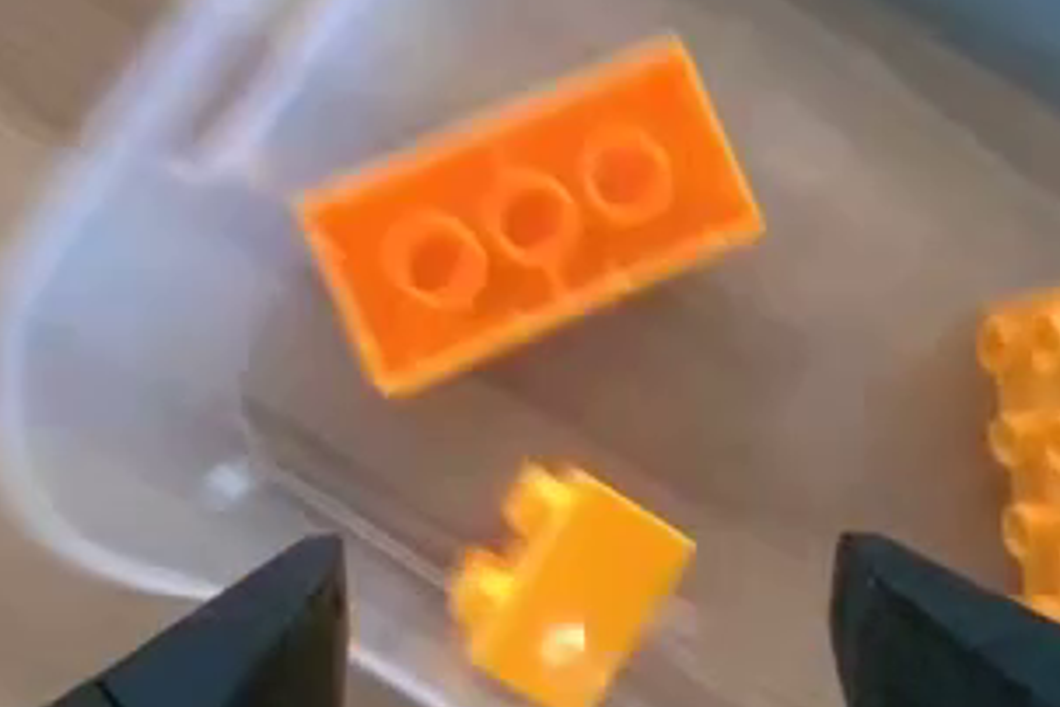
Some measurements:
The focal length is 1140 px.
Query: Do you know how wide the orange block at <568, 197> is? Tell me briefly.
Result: Around 1.3 inches across.
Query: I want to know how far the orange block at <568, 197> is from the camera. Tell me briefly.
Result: 6.8 inches, roughly.
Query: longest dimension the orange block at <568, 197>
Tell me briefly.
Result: Somewhere around 2.5 inches.
